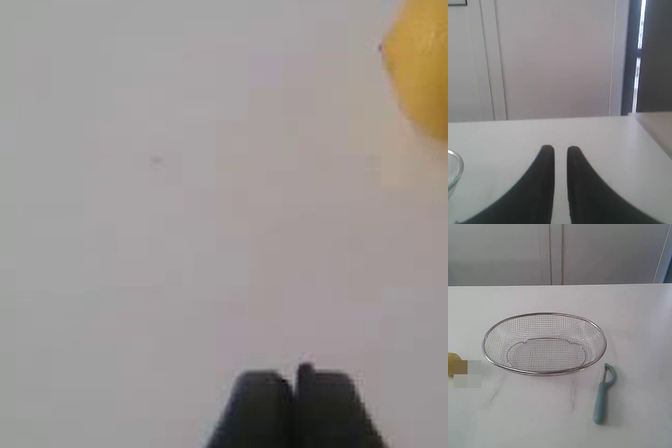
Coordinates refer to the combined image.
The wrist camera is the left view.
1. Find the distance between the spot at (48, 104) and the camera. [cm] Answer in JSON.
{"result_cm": 34.8}
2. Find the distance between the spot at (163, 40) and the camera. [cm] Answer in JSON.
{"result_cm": 36.9}
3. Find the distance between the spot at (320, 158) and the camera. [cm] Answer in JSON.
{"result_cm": 32.0}
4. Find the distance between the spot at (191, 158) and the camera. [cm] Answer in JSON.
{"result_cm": 32.4}
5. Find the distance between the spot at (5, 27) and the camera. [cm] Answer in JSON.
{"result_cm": 38.0}
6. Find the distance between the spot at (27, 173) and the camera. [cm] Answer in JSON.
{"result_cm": 32.5}
